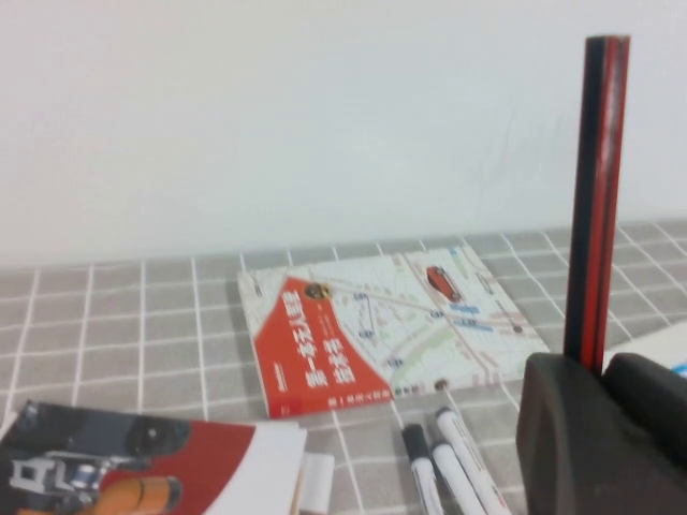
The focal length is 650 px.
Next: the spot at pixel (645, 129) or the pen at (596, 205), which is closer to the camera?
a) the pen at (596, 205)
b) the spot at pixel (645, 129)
a
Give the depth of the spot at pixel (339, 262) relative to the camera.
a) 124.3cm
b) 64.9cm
b
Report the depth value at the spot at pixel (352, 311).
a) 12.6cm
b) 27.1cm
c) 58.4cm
c
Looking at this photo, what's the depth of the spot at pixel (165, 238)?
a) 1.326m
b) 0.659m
b
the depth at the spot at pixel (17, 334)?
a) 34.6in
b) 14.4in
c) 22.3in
c
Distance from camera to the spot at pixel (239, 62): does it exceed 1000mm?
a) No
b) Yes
a
